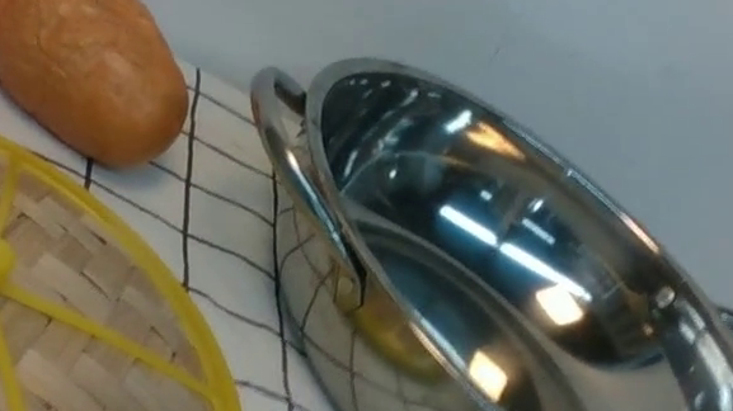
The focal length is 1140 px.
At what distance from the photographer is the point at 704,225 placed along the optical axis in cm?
72.5

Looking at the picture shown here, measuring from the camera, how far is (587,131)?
0.672 m

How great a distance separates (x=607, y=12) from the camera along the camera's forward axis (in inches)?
24.73

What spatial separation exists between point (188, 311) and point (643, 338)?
0.910 ft

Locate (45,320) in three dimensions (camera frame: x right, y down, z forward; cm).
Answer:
(-9.4, 3.4, 33.1)

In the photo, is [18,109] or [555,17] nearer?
[18,109]

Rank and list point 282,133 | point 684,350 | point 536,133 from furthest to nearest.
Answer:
point 536,133 → point 684,350 → point 282,133

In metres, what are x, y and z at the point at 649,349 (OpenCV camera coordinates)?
(0.142, 0.073, 0.590)

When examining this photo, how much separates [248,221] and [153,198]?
0.173 feet

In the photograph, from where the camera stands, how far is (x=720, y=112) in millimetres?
678

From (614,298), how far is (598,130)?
117 mm

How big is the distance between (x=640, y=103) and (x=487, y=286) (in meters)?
0.155

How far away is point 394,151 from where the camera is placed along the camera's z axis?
0.570m

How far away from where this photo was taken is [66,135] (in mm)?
452

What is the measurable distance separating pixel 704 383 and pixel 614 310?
57mm

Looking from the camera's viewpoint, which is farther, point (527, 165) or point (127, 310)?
point (527, 165)

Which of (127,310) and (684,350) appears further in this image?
(684,350)

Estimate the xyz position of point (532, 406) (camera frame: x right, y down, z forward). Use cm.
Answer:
(7.9, 9.6, 55.0)

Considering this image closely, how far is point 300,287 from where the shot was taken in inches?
17.88

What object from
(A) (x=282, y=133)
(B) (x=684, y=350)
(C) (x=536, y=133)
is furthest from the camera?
(C) (x=536, y=133)

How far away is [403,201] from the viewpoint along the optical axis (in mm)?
576

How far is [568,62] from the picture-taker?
0.644m

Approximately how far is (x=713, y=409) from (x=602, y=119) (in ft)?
0.605
